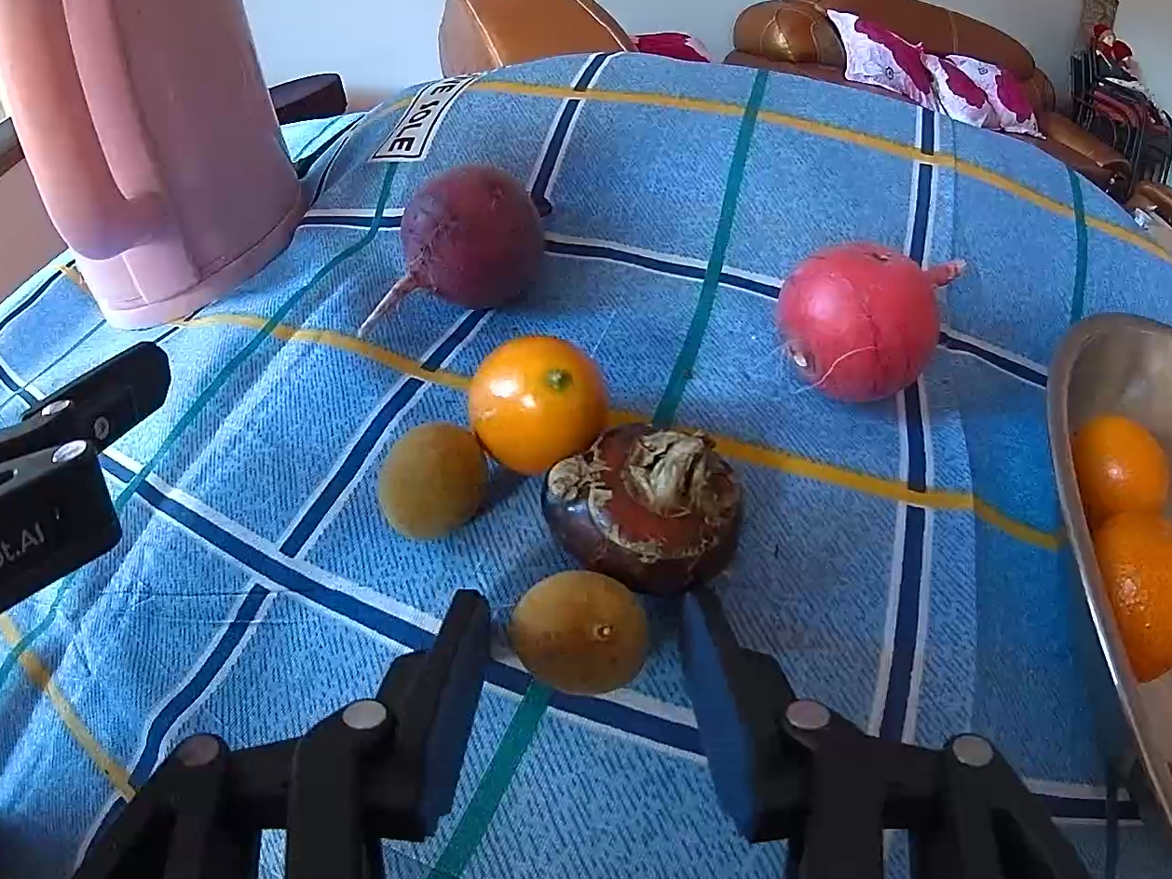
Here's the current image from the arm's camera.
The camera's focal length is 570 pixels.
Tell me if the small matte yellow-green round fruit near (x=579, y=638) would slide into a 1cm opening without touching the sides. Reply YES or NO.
NO
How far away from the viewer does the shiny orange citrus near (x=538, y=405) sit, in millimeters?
~130mm
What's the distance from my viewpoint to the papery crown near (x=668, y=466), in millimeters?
~121mm
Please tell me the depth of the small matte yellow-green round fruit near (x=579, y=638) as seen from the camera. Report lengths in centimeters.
~10.5cm
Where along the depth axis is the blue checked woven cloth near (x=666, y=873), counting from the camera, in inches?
~3.5in
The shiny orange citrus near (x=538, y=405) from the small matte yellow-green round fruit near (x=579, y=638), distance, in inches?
~2.1in
